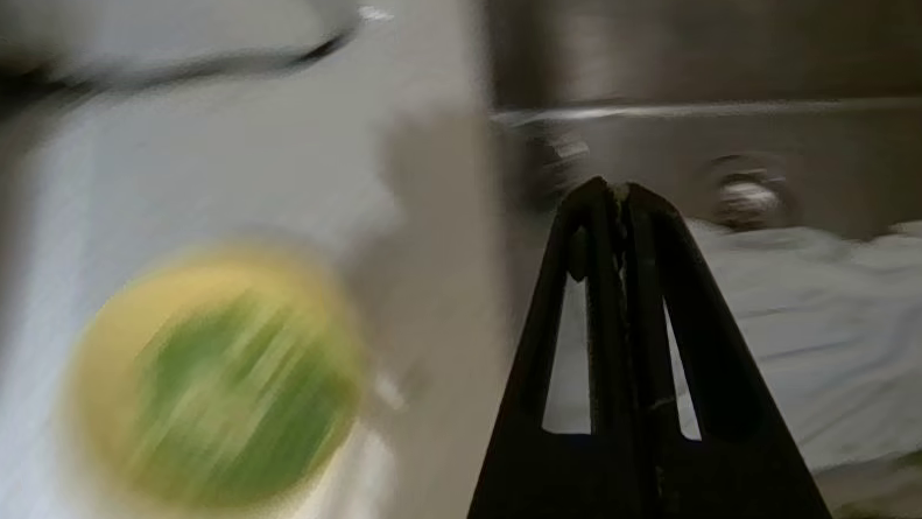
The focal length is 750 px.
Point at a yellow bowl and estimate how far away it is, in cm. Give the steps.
Location: (219, 365)
Opposite edges: (87, 438), (355, 325)
Size in pixels = sqrt((355 - 87)^2 + (438 - 325)^2) = 291 px
Physical size: about 12.0 cm
Depth = focal length * physical size / size in pixels = 750 * 12.0 / 291 = 30.9 cm
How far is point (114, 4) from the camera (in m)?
0.410
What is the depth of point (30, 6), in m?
0.404
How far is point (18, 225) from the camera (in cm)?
36.7
